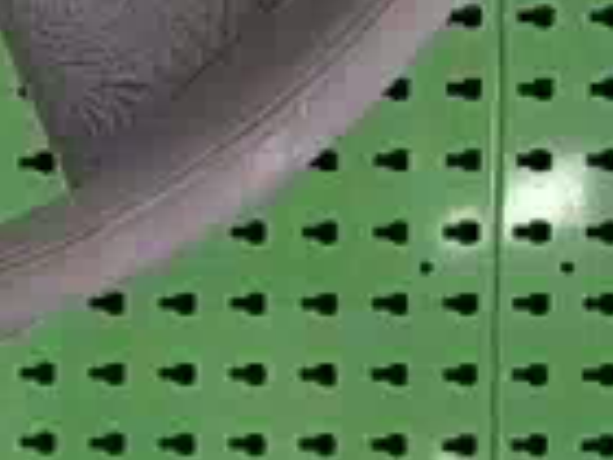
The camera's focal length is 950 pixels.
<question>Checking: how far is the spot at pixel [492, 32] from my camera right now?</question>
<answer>0.687 m</answer>
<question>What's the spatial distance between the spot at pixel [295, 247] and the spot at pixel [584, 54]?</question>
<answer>0.239 m</answer>
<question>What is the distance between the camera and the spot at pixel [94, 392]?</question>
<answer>0.651 m</answer>
